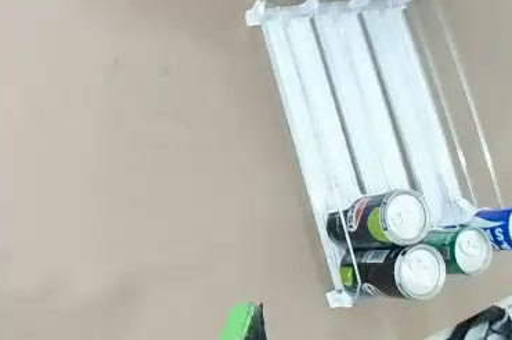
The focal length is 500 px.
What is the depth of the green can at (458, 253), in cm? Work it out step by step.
True size ≈ 4.6 cm
Opposite edges: (458, 228), (458, 272)
Size in pixels = 272 - 228 = 44 px
Distance = focal length · true size / size in pixels = 500 · 4.6 / 44 = 52.3 cm
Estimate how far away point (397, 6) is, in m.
0.696
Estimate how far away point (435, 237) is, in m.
0.552
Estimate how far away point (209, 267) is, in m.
0.536
